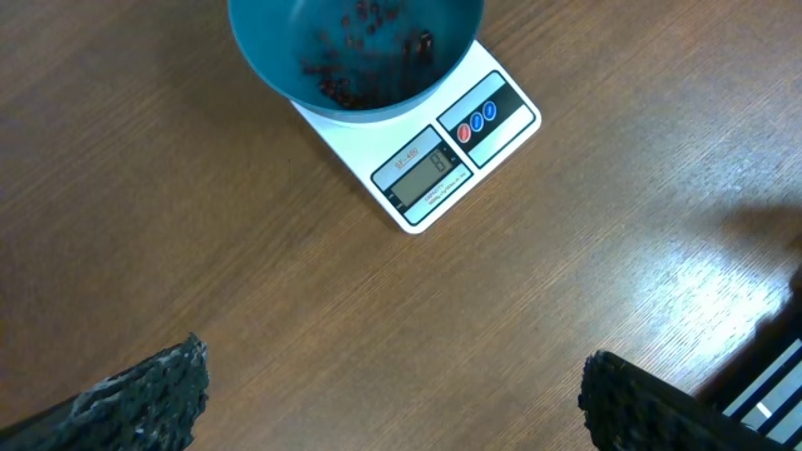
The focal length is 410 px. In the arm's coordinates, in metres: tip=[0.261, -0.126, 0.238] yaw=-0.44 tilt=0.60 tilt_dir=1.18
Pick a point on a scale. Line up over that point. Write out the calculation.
Scale: pixel (421, 155)
Spot straight below the gripper: (408, 308)
Error right in the picture ≈ 0.010 m
Error up in the picture ≈ 0.124 m
Picture right, in the arm's axes = (cos(yaw), sin(yaw)) = (cos(-0.44), sin(-0.44)) = (0.905, -0.426)
Picture up, in the arm's axes = (-sin(yaw), cos(yaw)) = (0.426, 0.905)
Move = error right × picture right + error up × picture up = 0.010 × (0.905, -0.426) + 0.124 × (0.426, 0.905) = (0.062, 0.108) m
Goal = tip + move = (0.261, -0.126) + (0.062, 0.108) = (0.323, -0.018) m
Length of the move = √(0.062² + 0.108²) = 0.125 m
Lined up before moving (within 0.02 m)? 0.125 ≥ 0.02, so no
